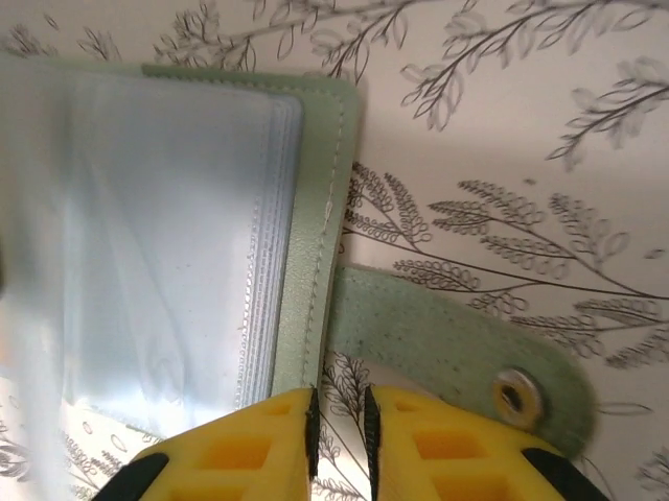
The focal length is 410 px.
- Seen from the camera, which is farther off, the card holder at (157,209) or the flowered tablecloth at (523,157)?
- the card holder
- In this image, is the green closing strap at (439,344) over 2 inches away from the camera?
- yes
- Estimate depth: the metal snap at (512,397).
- 3.6 inches
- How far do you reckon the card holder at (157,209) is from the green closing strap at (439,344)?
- 3.1 inches
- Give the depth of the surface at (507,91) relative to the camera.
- 3.2 inches
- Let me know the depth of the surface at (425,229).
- 3.6 inches
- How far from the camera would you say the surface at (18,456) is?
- 5.8 inches
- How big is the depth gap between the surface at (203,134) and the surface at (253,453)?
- 1.1 inches
